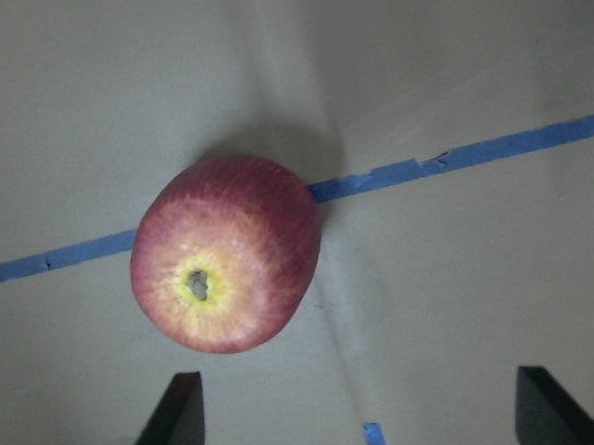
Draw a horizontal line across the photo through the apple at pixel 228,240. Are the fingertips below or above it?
The fingertips appear below the apple at pixel 228,240 in the photo.
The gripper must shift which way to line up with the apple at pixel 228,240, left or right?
That's left.
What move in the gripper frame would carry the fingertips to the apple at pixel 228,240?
It's 0.046 m left, 0.038 m up and 0.038 m forward.
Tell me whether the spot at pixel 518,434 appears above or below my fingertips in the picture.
In the picture, the spot at pixel 518,434 is below the fingertips.
